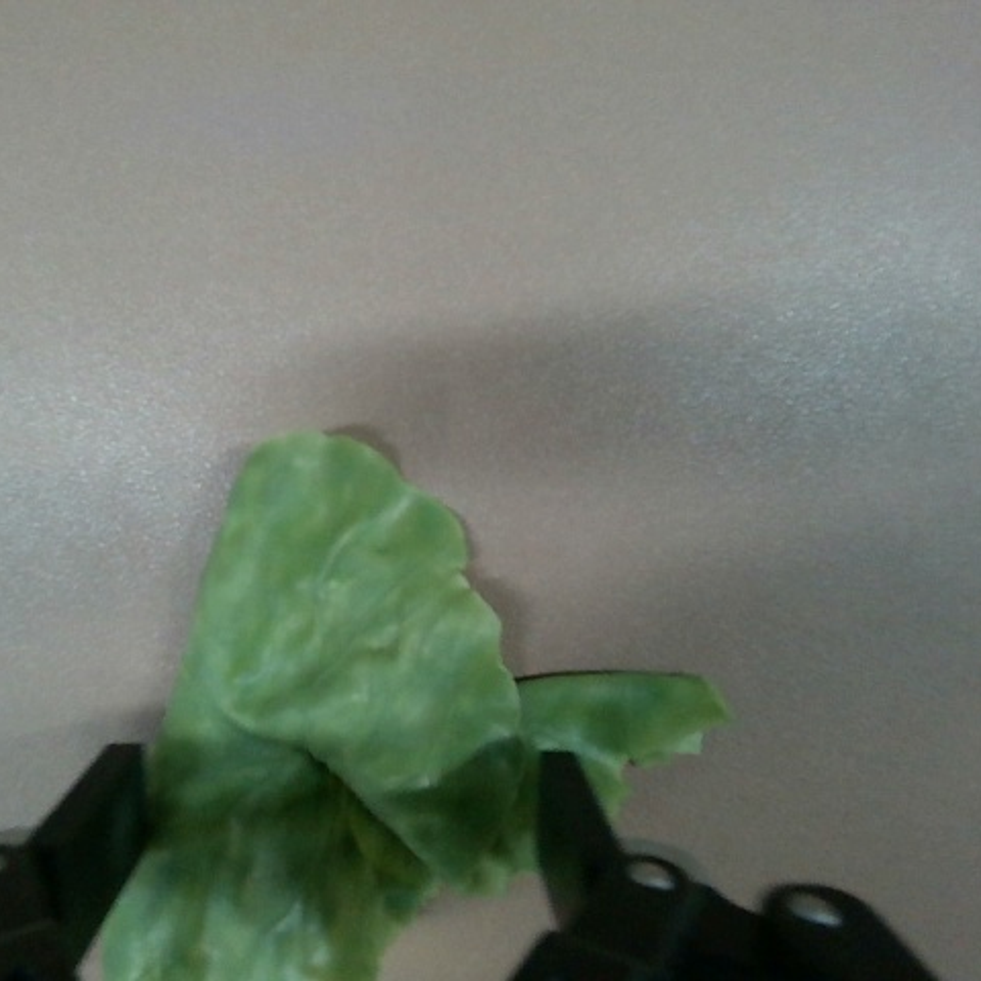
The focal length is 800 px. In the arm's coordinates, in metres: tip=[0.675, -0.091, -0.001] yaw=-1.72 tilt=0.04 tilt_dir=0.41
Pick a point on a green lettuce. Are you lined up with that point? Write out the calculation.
Green lettuce: at (346, 757)
Spot straight below the gripper: (340, 798)
Gap right in the image ≈ 0.003 m
Gap up in the image ≈ 0.016 m
Image right, in the arm's axes = (cos(yaw), sin(yaw)) = (cos(-1.72), sin(-1.72)) = (-0.149, -0.989)
Image up, in the arm's axes = (-sin(yaw), cos(yaw)) = (0.989, -0.149)
Move = gap right · image right + gap up · image up = 0.003 · (-0.149, -0.989) + 0.016 · (0.989, -0.149) = (0.015, -0.005) m
Goal = tip + move = (0.675, -0.091) + (0.015, -0.005) = (0.690, -0.096) m
Distance to move = √(0.015² + (-0.005)²) = 0.016 m
Lined up (within 0.02 m)? 0.016 < 0.02, so yes
